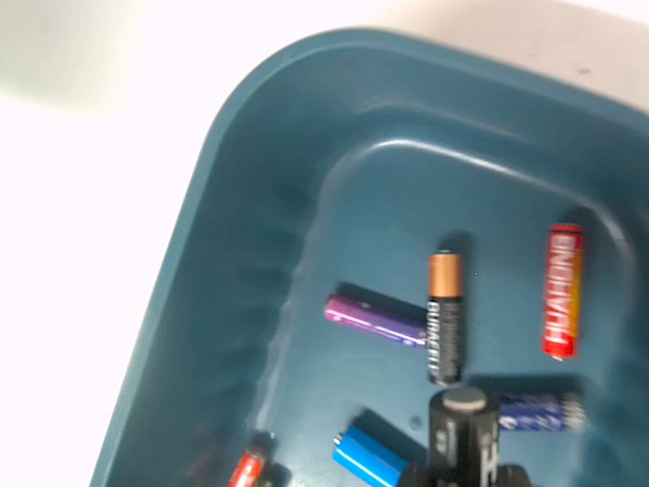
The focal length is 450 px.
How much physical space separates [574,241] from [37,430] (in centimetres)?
25.4

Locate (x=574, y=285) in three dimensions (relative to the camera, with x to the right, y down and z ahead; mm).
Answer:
(95, 15, 156)

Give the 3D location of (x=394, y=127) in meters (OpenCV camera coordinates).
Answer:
(0.031, -0.046, 0.192)

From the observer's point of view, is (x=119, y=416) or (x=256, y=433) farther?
(x=256, y=433)

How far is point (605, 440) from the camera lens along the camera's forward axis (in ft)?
0.486

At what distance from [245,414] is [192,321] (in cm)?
6.1

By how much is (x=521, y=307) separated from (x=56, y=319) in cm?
21.3

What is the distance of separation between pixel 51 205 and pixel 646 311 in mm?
267

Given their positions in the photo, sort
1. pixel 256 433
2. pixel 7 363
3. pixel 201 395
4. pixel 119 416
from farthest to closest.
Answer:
1. pixel 7 363
2. pixel 256 433
3. pixel 201 395
4. pixel 119 416

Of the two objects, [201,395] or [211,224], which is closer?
[211,224]

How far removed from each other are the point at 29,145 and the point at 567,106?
24.8 centimetres

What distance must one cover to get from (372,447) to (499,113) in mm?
133

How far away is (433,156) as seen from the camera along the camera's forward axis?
0.187 m

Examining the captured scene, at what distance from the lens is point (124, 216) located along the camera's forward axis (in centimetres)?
24.1

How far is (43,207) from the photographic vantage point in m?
0.257

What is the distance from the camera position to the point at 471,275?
17.9 centimetres

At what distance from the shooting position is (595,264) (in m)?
0.161

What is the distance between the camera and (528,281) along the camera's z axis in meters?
0.171

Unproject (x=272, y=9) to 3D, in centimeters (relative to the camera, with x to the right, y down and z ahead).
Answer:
(-2.1, -9.9, 21.8)

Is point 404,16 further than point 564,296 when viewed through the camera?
Yes

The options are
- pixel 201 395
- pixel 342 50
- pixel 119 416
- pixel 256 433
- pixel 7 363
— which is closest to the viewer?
pixel 342 50

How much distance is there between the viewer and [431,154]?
187 mm

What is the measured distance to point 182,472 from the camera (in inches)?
7.54
